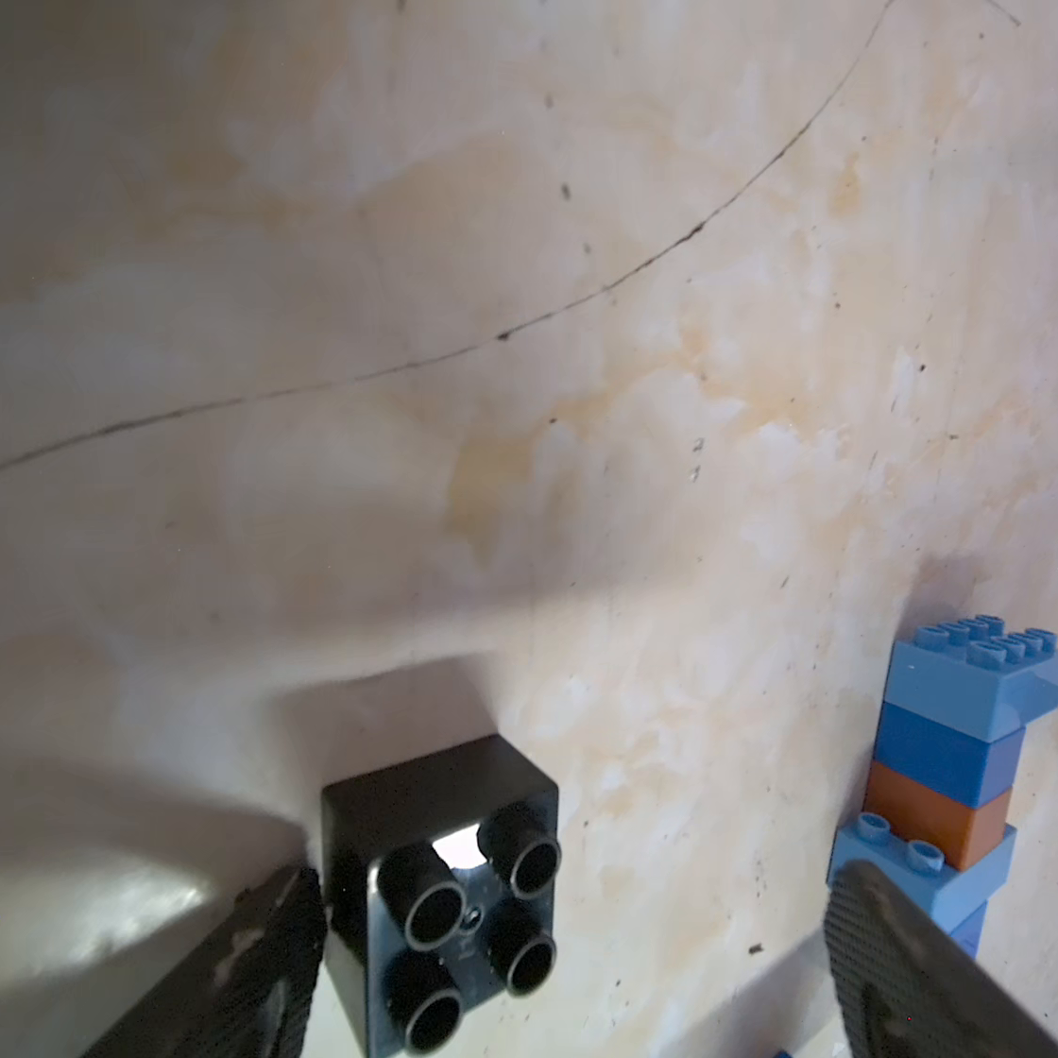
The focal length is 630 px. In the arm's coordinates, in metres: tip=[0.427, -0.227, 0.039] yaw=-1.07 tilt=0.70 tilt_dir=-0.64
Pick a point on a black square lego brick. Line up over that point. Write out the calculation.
Black square lego brick: pixel (435, 903)
Where the gripper would land: (552, 889)
Error right in the image: about -0.019 m
Error up in the image: about 0.006 m, ignoring height (the point only appears below the landing spot because of the viewpoint)
Image right, in the arm's axes = (cos(yaw), sin(yaw)) = (cos(-1.07), sin(-1.07)) = (0.480, -0.877)
Image up, in the arm's axes = (-sin(yaw), cos(yaw)) = (0.877, 0.480)
Move = error right * image right + error up * image up = -0.019 * (0.480, -0.877) + 0.006 * (0.877, 0.480) = (-0.004, 0.020) m
Goal = tip + move = (0.427, -0.227) + (-0.004, 0.020) = (0.423, -0.207) m
Length of the move = sqrt((-0.004)^2 + 0.020^2) = 0.02040 m
Lined up to begin with (within 0.02 m)? 0.02040 >= 0.02, so no
